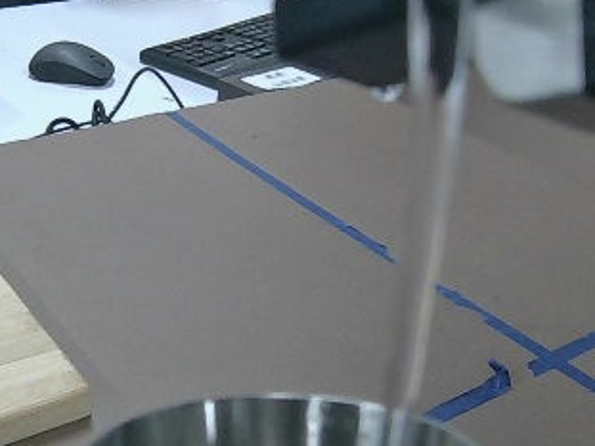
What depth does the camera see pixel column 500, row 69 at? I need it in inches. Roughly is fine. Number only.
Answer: 4
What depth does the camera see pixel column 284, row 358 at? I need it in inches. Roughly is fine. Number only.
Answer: 19
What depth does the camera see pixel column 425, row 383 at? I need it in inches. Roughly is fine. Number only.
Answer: 18
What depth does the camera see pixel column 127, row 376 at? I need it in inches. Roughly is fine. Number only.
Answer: 17
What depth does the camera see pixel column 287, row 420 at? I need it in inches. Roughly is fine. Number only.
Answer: 5
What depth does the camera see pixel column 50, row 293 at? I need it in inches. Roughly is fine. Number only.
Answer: 20
